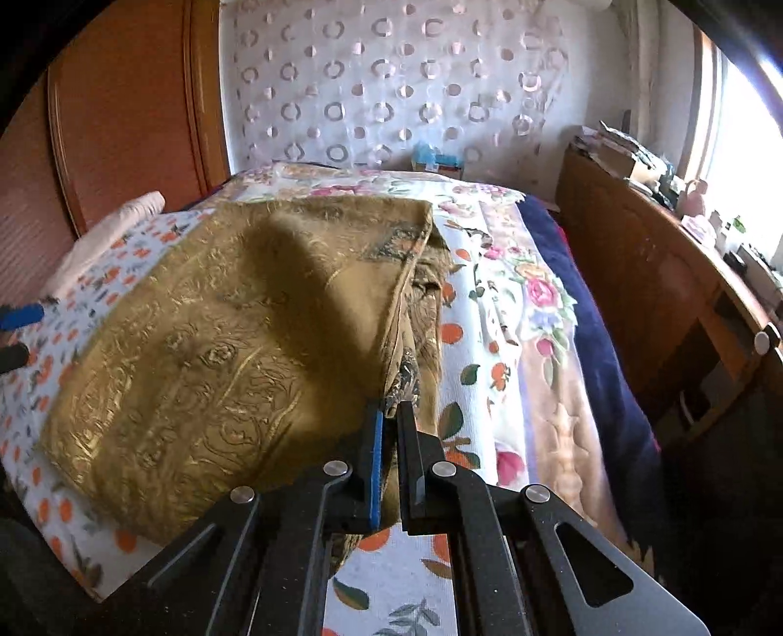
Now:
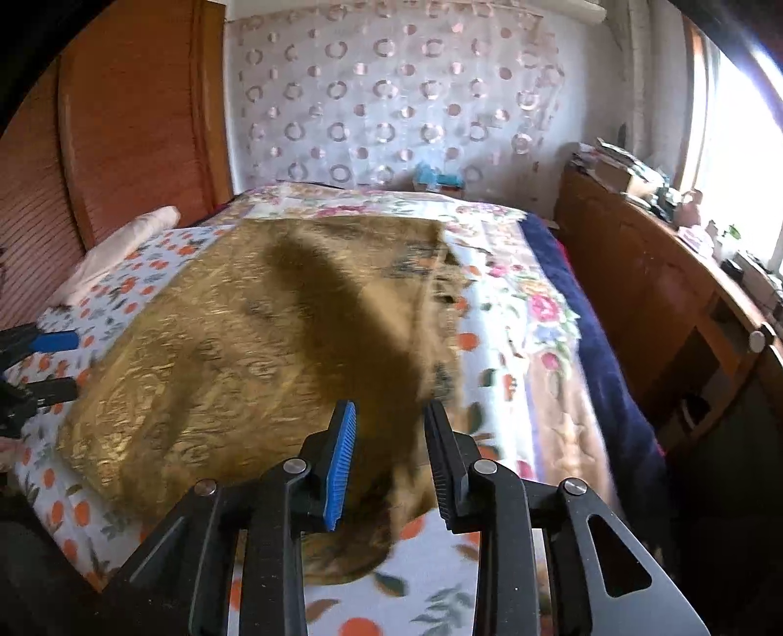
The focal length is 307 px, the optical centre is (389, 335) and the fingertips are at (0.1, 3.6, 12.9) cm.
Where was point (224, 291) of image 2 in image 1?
[198, 279]
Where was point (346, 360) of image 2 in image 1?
[311, 352]
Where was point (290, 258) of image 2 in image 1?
[267, 242]
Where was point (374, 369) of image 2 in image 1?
[338, 358]
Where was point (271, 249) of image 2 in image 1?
[250, 233]
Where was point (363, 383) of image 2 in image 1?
[327, 377]
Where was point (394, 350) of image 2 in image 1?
[361, 340]
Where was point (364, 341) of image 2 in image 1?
[331, 330]
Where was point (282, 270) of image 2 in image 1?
[257, 256]
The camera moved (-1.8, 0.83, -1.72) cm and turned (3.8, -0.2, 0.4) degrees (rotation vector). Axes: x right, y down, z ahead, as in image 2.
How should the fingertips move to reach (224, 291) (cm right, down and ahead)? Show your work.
Match in image 1: (198, 279)
Lens distortion: too large to triangulate
Depth by eye ≈ 26.1 cm
Right of the camera ≈ -15.8 cm
Down from the camera ≈ -4.2 cm
Offset = (right, down, depth) − fingertips = (-15.8, -4.2, 26.1) − (0.1, 3.6, 12.9) = (-15.9, -7.8, 13.2) cm
Between the fingers? no
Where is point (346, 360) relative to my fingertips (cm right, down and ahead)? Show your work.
Match in image 1: (311, 352)
Lens distortion: small
Corrected for the turn = (311, 352) rotated by (-3.8, 0.2, -0.4) degrees = (312, 373)
Shift in x = 312 − 346 = -34 px
Pixels from centre = 312 − 389 = -77 px
Depth = (focal length × move right − pixels from centre × move ahead) / shift = (307 × (-1.8) − (-77) × (-1.72)) / (-34) = (-552.6 − 132.44) / (-34) = -685.04 / (-34) = 20.1 cm
Right of the camera = (x − centre x) × depth / focal length = (346 − 389) × 20.1 / 307 = -2.8 cm
Down from the camera = (y − centre y) × depth / focal length = (360 − 335) × 20.1 / 307 = 1.6 cm
Offset = (right, down, depth) − fingertips = (-2.8, 1.6, 20.1) − (0.1, 3.6, 12.9) = (-2.9, -2.0, 7.2) cm
Between the fingers? no
